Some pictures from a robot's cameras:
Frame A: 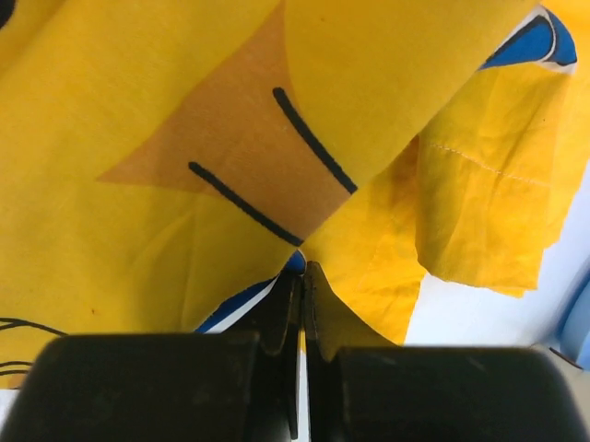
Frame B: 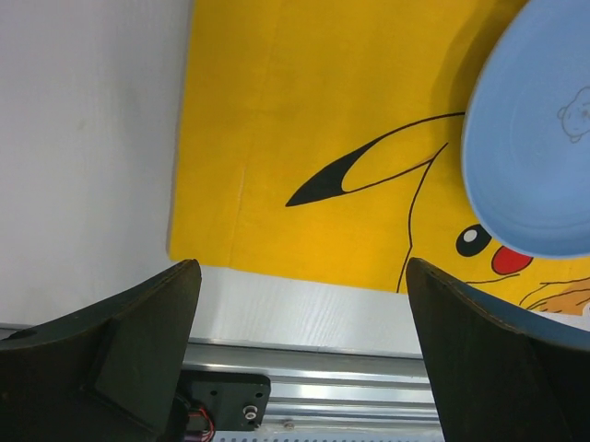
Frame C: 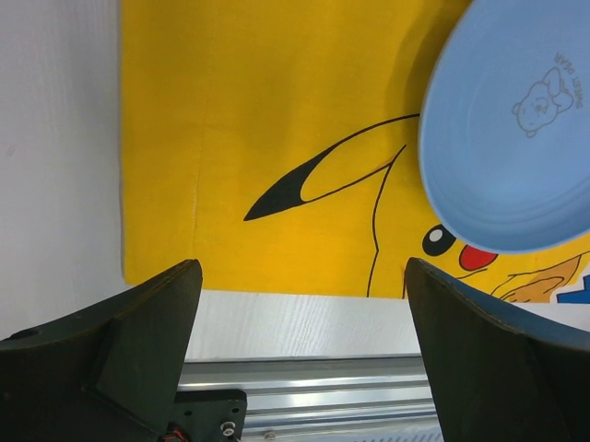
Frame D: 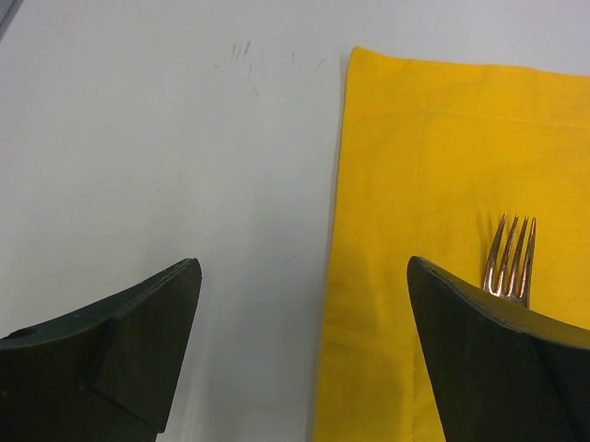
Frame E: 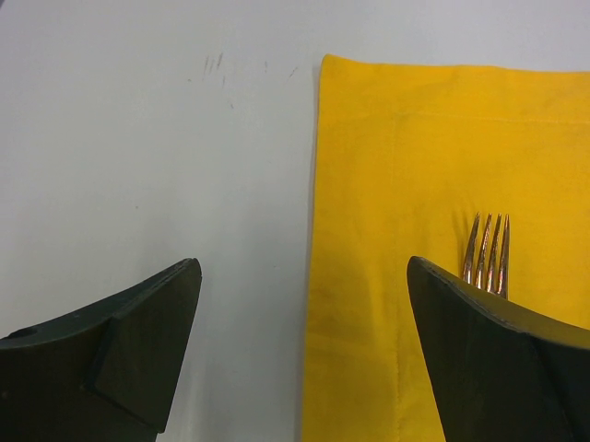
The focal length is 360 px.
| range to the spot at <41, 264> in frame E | 187 mm |
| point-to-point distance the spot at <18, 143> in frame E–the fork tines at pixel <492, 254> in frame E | 282 mm |
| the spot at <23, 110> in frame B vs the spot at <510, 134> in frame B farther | the spot at <510, 134> in frame B |
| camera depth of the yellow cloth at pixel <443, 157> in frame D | 210 mm |
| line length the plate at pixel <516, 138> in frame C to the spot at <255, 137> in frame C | 175 mm |
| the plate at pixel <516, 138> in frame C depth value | 240 mm |
